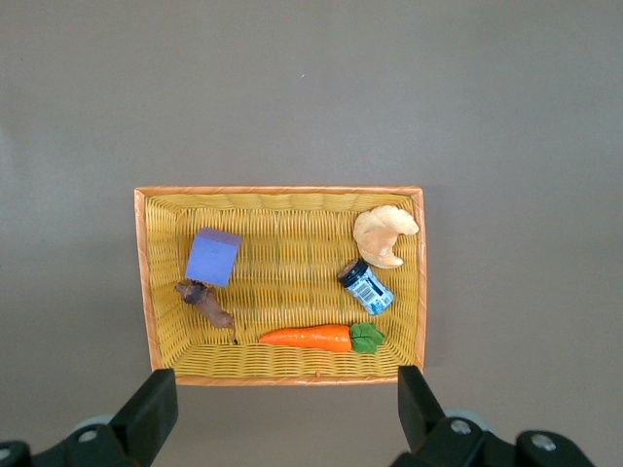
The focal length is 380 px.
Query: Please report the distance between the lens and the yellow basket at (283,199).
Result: It's about 0.53 m away.
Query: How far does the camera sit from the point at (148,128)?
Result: About 0.56 m.
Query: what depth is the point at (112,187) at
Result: About 0.57 m.
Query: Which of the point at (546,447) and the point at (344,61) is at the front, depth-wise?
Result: The point at (546,447), it seems.
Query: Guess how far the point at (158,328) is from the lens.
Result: The point at (158,328) sits about 0.53 m away.
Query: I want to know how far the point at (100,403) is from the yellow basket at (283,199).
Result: Close to 0.45 m.
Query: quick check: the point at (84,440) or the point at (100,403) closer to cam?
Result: The point at (84,440) is the nearer one.
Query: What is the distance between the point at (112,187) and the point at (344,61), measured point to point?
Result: That's roughly 0.40 m.
